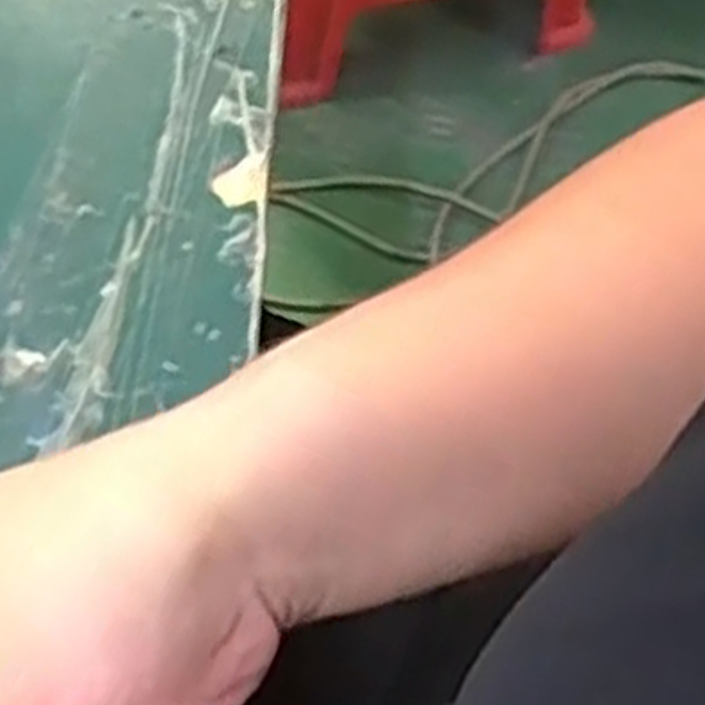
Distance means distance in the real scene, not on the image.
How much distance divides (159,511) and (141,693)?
0.100 ft

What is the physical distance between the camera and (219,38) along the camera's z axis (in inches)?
15.79

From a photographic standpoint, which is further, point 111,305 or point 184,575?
point 111,305

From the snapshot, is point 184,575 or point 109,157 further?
point 109,157

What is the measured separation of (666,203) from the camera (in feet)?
1.031

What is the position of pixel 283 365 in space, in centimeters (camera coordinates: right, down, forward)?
(-1.4, 0.3, 26.3)

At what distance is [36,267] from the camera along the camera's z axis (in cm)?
35.7

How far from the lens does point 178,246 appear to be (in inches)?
14.35

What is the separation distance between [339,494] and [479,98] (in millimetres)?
1248

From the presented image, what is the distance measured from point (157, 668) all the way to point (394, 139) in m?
1.118

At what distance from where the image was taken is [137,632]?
0.220 meters

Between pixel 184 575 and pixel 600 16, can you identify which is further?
pixel 600 16

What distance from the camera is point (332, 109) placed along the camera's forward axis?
1.290m

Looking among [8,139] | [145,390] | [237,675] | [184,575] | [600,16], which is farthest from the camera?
[600,16]

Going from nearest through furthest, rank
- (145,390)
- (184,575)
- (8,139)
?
(184,575) < (145,390) < (8,139)

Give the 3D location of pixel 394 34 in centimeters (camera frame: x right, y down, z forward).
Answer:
(4.3, -32.8, 135.7)

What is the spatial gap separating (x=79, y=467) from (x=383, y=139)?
3.592 ft

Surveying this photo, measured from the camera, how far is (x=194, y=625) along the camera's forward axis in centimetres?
23.0

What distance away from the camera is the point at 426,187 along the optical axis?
128.9 cm

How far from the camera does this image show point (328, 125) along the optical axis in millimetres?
1286

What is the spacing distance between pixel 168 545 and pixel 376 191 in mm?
1058

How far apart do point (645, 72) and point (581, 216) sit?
1.122 metres

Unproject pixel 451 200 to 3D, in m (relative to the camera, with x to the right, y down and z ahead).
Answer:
(0.096, -0.149, 1.289)
